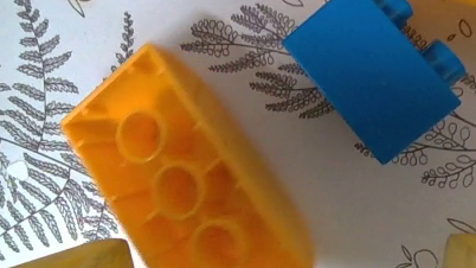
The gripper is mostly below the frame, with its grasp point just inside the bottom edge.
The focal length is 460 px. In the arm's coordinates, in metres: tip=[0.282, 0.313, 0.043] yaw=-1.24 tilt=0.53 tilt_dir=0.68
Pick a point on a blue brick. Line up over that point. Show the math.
Blue brick: pixel (388, 88)
Spot straight below the gripper: (300, 238)
Gap right in the image ~ 0.021 m
Gap up in the image ~ 0.034 m
Image right, in the arm's axes = (cos(yaw), sin(yaw)) = (cos(-1.24), sin(-1.24)) = (0.325, -0.946)
Image up, in the arm's axes = (-sin(yaw), cos(yaw)) = (0.946, 0.325)
Move = gap right * image right + gap up * image up = 0.021 * (0.325, -0.946) + 0.034 * (0.946, 0.325) = (0.039, -0.009) m
Target = tip + move = (0.282, 0.313) + (0.039, -0.009) = (0.321, 0.304) m
Length of the move = sqrt(0.039**2 + (-0.009)**2) = 0.040 m
Lined up before moving (within 0.02 m)? 0.040 >= 0.02, so no
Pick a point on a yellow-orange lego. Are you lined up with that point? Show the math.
Yellow-orange lego: pixel (204, 211)
Spot straight below the gripper: (300, 238)
Gap right in the image ~ -0.021 m
Gap up in the image ~ 0.007 m
Image right, in the arm's axes = (cos(yaw), sin(yaw)) = (cos(-1.24), sin(-1.24)) = (0.325, -0.946)
Image up, in the arm's axes = (-sin(yaw), cos(yaw)) = (0.946, 0.325)
Move = gap right * image right + gap up * image up = -0.021 * (0.325, -0.946) + 0.007 * (0.946, 0.325) = (0.000, 0.022) m
Target = tip + move = (0.282, 0.313) + (0.000, 0.022) = (0.282, 0.335) m
Length of the move = sqrt(0.000**2 + 0.022**2) = 0.022 m
Lined up (within 0.02 m)? 0.022 >= 0.02, so no
